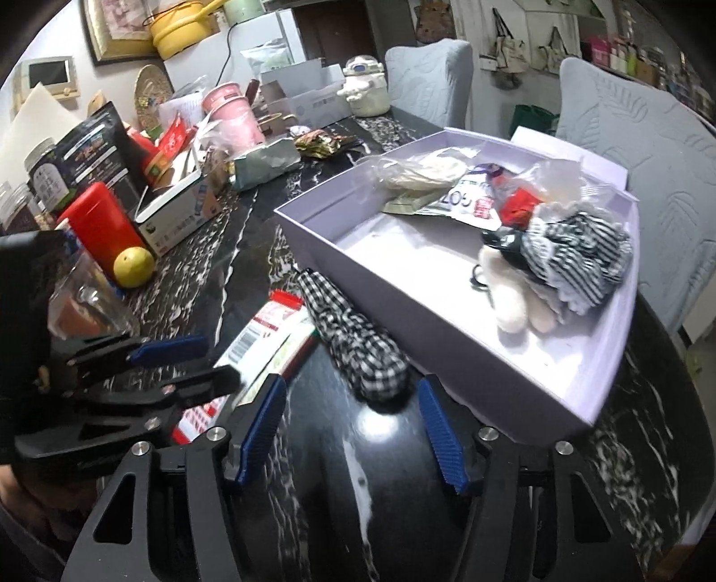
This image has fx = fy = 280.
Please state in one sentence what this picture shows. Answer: The picture shows black gripper jaws with blue pads positioned over a cluttered dark, marble-patterned table, near a checkered fabric item and an open box.
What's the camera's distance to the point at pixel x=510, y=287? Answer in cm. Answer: 14.1 centimetres
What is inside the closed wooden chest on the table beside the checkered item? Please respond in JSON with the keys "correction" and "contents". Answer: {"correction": "The container beside the checkered item is not a closed wooden chest; it is an open, pale purple box.", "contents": ["plastic packaging", "a soft item with black and white checkered fabric"]}
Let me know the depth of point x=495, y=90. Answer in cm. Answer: 129.2 centimetres
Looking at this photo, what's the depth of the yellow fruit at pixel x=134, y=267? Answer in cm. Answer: 25.4 centimetres
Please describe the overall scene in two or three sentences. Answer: The scene is an indoor room with a dark, glossy table marked by white veining, on which many packages, containers and household items are gathered. An open box stands on the table, and black gripper parts with blue pads reach in from the lower edge of the view. Chairs with light, patterned covers stand around the table, and bags hang on the wall in the background.
